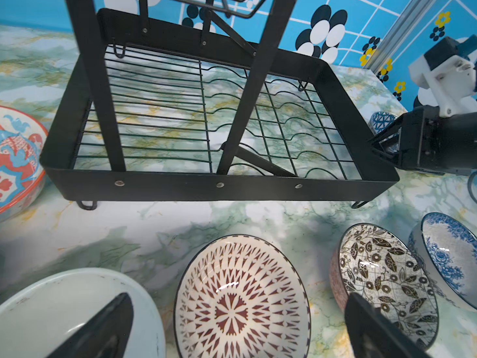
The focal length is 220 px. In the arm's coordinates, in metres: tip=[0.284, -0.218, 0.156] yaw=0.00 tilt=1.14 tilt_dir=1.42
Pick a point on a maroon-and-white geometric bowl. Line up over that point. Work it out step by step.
Maroon-and-white geometric bowl: pixel (237, 338)
Going straight down, the gripper lands at: (191, 332)
Error right in the picture ≈ 0.047 m
Error up in the picture ≈ -0.003 m
Picture right, in the arm's axes = (cos(yaw), sin(yaw)) = (cos(0.00), sin(0.00)) = (1.000, 0.000)
Picture up, in the arm's axes = (-sin(yaw), cos(yaw)) = (0.000, 1.000)
Move = error right × picture right + error up × picture up = 0.047 × (1.000, 0.000) + (-0.003) × (0.000, 1.000) = (0.047, -0.003) m
Target = tip + move = (0.284, -0.218) + (0.047, -0.003) = (0.331, -0.221) m
Distance to move = √(0.047² + (-0.003)²) = 0.047 m
Lined up to begin with (within 0.02 m)? 0.047 ≥ 0.02, so no
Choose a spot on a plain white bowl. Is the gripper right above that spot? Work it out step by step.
Plain white bowl: pixel (47, 318)
Going straight down, the gripper lands at: (191, 332)
Error right in the picture ≈ -0.114 m
Error up in the picture ≈ 0.007 m
Picture right, in the arm's axes = (cos(yaw), sin(yaw)) = (cos(0.00), sin(0.00)) = (1.000, 0.000)
Picture up, in the arm's axes = (-sin(yaw), cos(yaw)) = (0.000, 1.000)
Move = error right × picture right + error up × picture up = -0.114 × (1.000, 0.000) + 0.007 × (0.000, 1.000) = (-0.114, 0.007) m
Target = tip + move = (0.284, -0.218) + (-0.114, 0.007) = (0.170, -0.211) m
Distance to move = √((-0.114)² + 0.007²) = 0.114 m
Lined up (within 0.02 m)? 0.114 ≥ 0.02, so no
